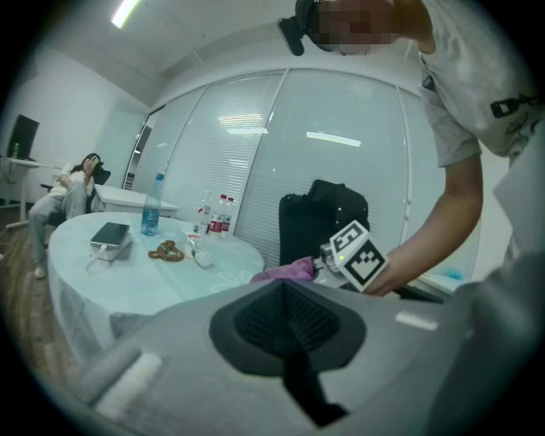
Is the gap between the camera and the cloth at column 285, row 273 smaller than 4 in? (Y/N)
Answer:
N
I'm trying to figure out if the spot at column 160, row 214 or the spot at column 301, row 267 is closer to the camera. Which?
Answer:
The spot at column 301, row 267
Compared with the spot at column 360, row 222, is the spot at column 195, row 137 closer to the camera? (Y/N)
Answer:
N
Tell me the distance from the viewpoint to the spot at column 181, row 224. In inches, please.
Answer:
About 26.3 in
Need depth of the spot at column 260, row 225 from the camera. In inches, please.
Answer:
About 34.2 in
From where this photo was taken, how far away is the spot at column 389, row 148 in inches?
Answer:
About 27.3 in
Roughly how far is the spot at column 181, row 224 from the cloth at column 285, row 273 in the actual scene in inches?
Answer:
About 29.2 in
